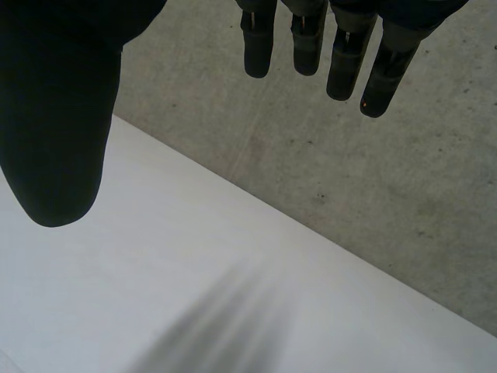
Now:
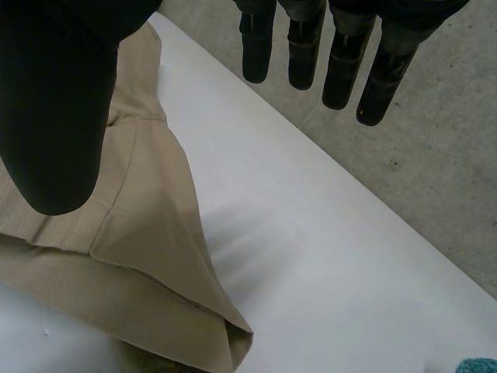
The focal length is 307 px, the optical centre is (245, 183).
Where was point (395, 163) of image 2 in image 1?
[322, 196]
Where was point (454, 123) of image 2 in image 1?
[362, 150]
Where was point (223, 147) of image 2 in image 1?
[144, 221]
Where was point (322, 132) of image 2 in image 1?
[250, 179]
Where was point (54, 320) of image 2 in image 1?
out of view
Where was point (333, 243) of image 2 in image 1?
[274, 296]
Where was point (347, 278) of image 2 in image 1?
[293, 332]
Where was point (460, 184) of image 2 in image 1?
[382, 204]
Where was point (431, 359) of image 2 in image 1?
out of view
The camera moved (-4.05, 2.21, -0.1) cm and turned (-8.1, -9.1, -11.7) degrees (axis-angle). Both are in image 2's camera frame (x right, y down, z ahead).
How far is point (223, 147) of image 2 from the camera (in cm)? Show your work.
In image 1: (144, 221)
Lens distortion: small
Without the rotation = (144, 221) rotated by (8.1, 9.1, 11.7) degrees = (195, 161)
Disparity in x = 195 - 223 = -28 px
Pixels from centre = 195 - 245 = -50 px
Depth = (focal length · move right - pixels from centre · move ahead) / disparity = (307 · (-4.05) - (-50) · (-0.1)) / (-28) = (-1243.35 - 5) / (-28) = -1248.35 / (-28) = 44.6 cm
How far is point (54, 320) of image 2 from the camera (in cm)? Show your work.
In image 1: out of view, so can't triangulate
Estimated depth ≈ 17.5 cm
